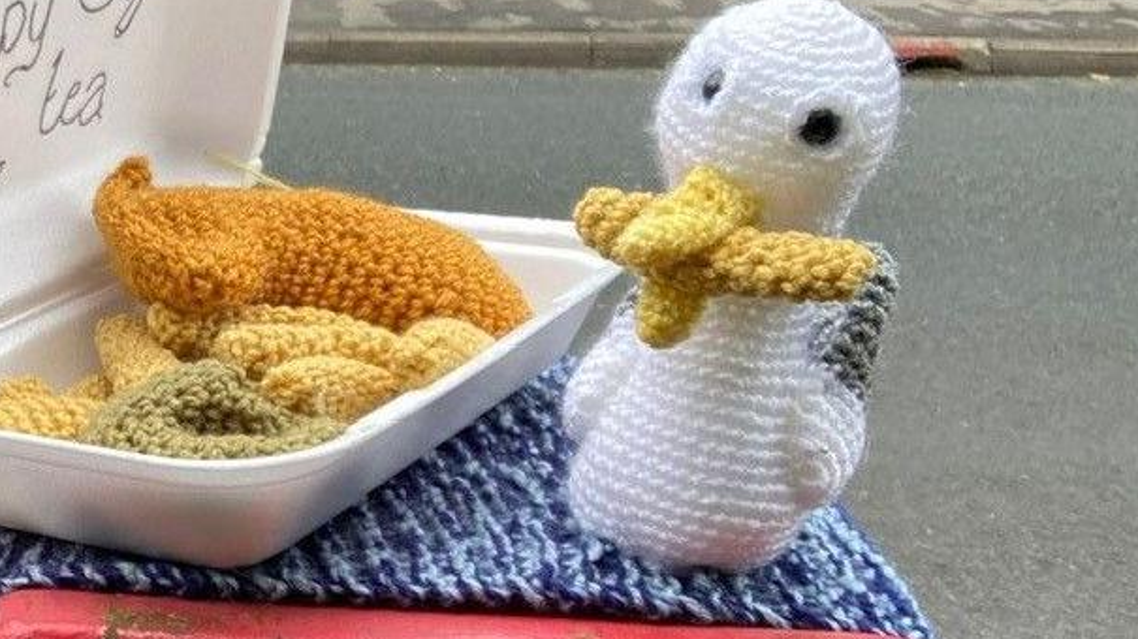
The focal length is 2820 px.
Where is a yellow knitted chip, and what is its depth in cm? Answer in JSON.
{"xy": [710, 250], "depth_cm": 80.9}
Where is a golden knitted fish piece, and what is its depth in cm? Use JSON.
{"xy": [298, 254], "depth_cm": 99.5}
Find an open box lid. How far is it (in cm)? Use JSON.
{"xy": [25, 76], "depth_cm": 96.9}
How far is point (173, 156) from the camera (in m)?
1.081
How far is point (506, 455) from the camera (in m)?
0.940
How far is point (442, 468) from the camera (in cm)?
92.3
